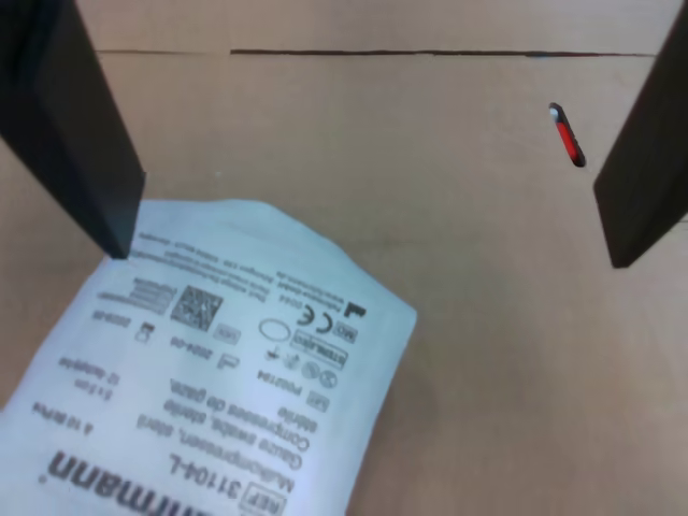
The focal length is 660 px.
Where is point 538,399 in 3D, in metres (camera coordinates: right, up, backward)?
(0.050, -0.037, -0.173)

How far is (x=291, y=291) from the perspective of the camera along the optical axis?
5.58 inches

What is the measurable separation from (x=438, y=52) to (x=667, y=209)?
154 millimetres

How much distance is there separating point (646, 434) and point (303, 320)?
0.327 feet

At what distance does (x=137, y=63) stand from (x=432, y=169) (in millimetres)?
96

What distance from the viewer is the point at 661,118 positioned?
96 millimetres

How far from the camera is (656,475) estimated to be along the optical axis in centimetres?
16.9

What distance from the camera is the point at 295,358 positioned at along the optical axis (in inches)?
5.26

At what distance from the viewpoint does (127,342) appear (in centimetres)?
13.3

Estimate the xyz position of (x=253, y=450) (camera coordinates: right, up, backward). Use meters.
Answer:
(-0.017, -0.036, -0.124)

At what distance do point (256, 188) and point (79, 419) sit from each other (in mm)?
85

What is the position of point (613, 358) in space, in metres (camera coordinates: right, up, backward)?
(0.073, -0.028, -0.184)

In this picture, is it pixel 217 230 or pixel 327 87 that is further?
pixel 327 87

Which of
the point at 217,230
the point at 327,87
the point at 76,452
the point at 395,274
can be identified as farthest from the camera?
the point at 327,87

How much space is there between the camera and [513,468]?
163 millimetres

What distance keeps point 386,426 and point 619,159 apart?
85 mm

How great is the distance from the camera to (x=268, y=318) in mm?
137

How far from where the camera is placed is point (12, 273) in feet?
0.535

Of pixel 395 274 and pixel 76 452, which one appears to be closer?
pixel 76 452

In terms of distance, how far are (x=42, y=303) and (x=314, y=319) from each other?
0.229 feet

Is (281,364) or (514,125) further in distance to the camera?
(514,125)

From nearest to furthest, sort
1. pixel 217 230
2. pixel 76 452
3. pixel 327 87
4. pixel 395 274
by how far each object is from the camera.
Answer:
pixel 76 452, pixel 217 230, pixel 395 274, pixel 327 87

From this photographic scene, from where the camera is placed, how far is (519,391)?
17.4cm
